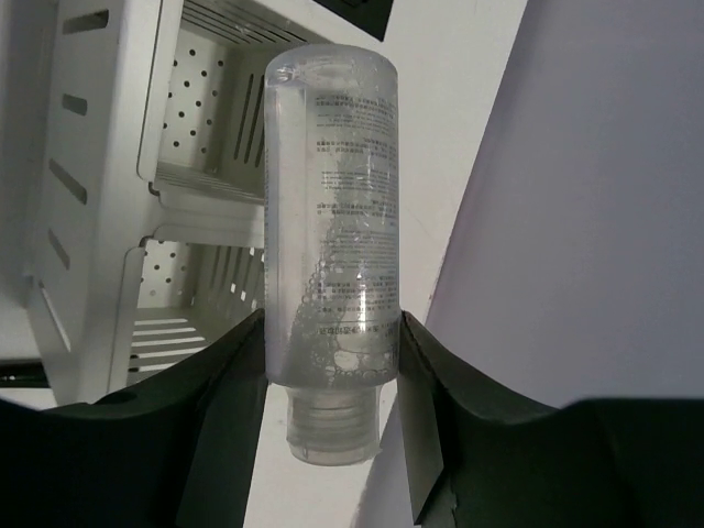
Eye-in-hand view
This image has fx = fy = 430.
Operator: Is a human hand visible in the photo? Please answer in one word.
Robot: No
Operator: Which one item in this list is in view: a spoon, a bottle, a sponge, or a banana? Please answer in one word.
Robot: Bottle
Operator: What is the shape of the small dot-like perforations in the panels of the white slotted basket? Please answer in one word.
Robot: Round
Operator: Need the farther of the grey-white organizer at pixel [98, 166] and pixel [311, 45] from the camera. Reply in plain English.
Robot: When the grey-white organizer at pixel [98, 166] and pixel [311, 45] are compared by camera distance, the farther is the grey-white organizer at pixel [98, 166].
